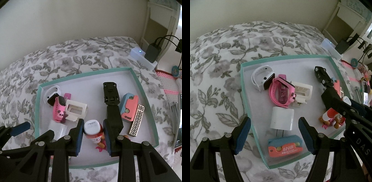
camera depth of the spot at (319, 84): 9 inches
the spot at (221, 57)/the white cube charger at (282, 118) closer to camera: The white cube charger at (282, 118)
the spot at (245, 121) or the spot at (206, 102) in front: The spot at (245, 121)
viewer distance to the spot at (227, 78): 7 inches
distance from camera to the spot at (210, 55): 8 inches
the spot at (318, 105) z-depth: 8 inches
